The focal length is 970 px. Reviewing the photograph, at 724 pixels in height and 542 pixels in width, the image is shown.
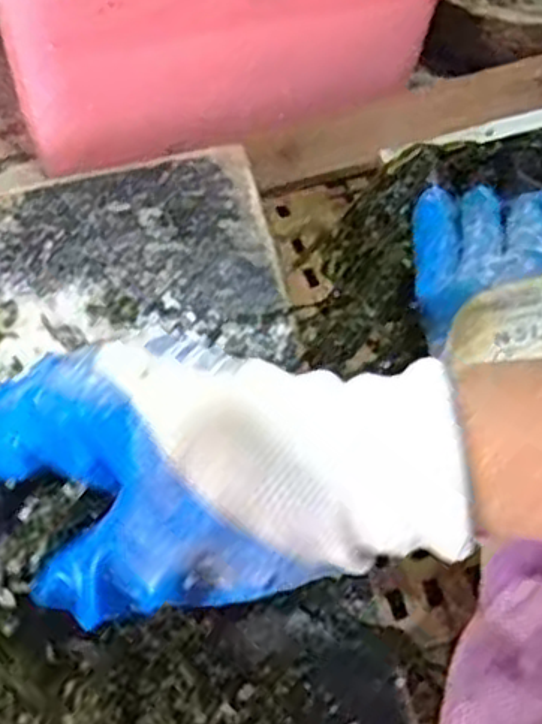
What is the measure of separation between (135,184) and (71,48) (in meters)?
0.072

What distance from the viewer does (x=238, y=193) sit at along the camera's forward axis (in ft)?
1.483

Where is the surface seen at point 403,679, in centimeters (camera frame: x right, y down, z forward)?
(4.9, 11.8, 38.4)

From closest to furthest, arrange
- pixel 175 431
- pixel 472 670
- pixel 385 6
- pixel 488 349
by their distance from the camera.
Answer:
1. pixel 175 431
2. pixel 472 670
3. pixel 488 349
4. pixel 385 6

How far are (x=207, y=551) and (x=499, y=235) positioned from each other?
230 mm

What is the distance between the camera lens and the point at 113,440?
27.1cm

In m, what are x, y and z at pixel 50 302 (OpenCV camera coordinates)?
(-0.098, -0.026, 0.426)

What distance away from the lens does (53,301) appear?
426 millimetres

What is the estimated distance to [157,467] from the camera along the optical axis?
0.269 m

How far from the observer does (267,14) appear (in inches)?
18.96

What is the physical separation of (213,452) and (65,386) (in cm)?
4.7

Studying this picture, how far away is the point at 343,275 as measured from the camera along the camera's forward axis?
46.6 cm

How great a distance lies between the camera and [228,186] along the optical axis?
17.87 inches

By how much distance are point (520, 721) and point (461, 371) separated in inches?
3.76

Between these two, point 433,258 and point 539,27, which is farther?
point 539,27

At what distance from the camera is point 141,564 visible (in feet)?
0.904

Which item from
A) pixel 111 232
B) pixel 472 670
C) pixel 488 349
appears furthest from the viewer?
pixel 111 232

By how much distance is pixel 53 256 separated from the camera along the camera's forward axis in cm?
43.7

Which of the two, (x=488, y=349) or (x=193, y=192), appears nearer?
(x=488, y=349)

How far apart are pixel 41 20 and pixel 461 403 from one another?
27.4cm

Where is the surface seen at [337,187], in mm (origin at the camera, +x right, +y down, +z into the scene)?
(34, -89, 492)

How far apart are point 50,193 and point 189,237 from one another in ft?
0.229

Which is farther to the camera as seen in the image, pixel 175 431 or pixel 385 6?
pixel 385 6
